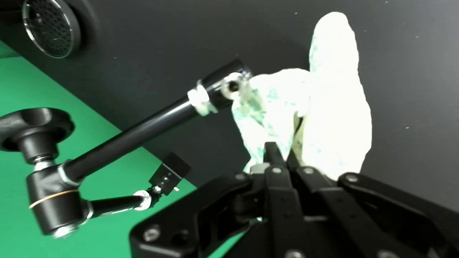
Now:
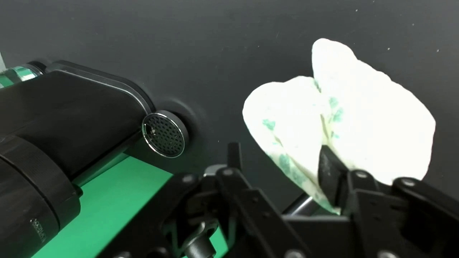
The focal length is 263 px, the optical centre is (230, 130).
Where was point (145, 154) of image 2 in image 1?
[24, 47]
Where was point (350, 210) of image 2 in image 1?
on the gripper
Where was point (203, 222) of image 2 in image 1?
on the gripper
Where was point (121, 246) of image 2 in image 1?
on the gripper
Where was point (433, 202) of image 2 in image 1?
on the gripper
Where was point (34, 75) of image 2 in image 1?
out of view
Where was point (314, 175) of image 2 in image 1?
moved
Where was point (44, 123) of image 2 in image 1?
out of view
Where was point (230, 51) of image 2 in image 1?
out of view
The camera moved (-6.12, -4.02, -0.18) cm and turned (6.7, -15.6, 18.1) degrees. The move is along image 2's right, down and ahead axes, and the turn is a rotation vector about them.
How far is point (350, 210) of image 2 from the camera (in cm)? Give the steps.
Same point in image 1: it moves with the camera, so can't triangulate
Estimated depth: about 10.3 cm
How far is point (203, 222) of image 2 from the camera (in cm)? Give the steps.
Same point in image 1: it moves with the camera, so can't triangulate
Estimated depth: about 11.9 cm
